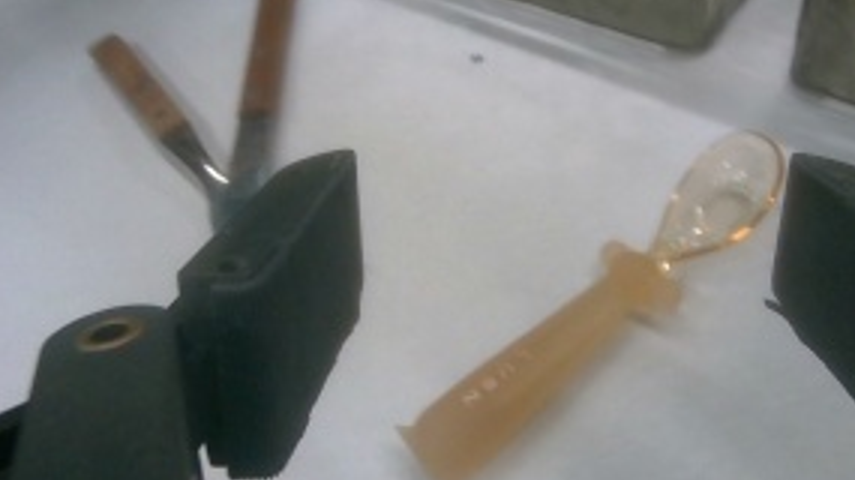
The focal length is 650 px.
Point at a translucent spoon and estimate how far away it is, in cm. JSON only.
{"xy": [724, 199], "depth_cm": 19.9}
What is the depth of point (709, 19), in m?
0.232
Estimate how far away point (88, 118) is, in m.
0.285
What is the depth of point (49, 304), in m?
0.220
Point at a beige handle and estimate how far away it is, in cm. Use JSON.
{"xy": [469, 424], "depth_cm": 15.4}
